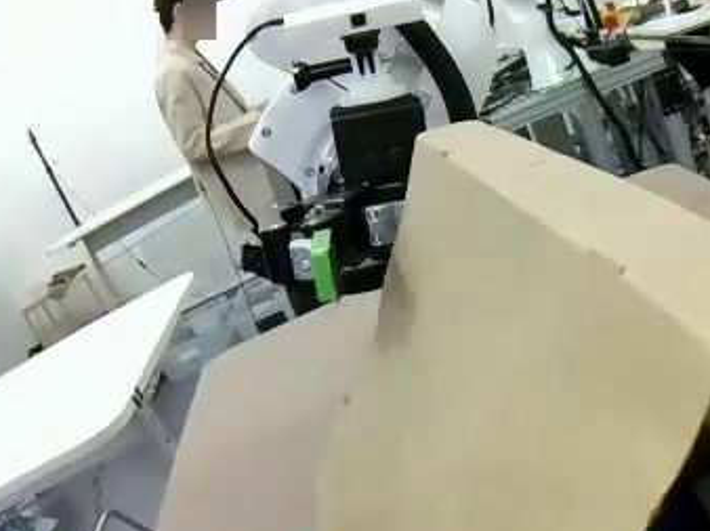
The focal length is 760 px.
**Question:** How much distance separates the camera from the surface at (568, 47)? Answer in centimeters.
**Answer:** Maybe 218.4cm.

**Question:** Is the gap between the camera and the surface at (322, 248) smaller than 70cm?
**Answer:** Yes

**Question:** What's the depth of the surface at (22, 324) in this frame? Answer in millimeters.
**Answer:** It's roughly 4169mm from the lens.

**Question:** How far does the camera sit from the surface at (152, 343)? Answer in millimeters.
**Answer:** Looks like 1068mm.

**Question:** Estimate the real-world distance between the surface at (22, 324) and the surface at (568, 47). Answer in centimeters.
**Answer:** Close to 339.0cm.

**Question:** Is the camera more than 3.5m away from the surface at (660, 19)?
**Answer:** No

